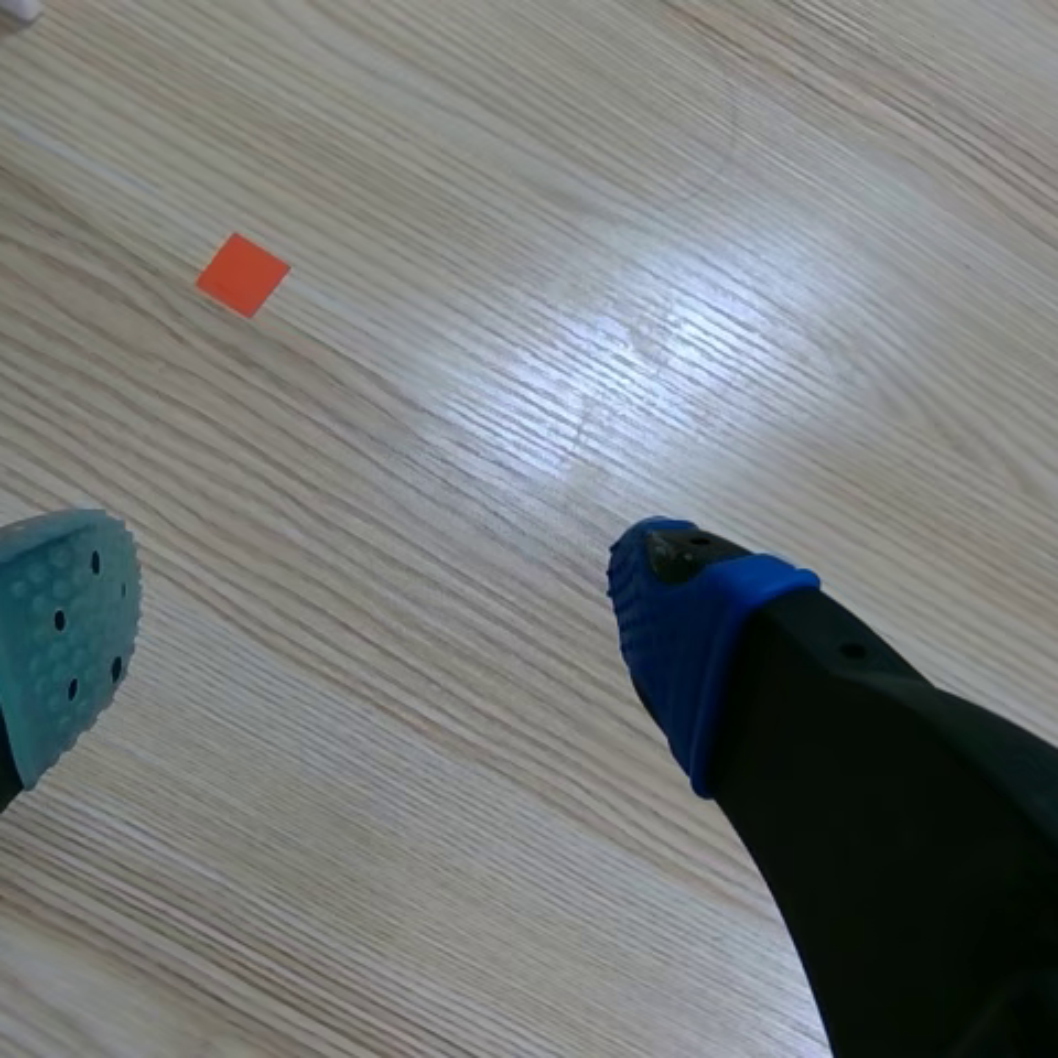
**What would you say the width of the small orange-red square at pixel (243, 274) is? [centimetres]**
1.9 centimetres

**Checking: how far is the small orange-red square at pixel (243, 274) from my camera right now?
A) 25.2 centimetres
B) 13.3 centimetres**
A) 25.2 centimetres

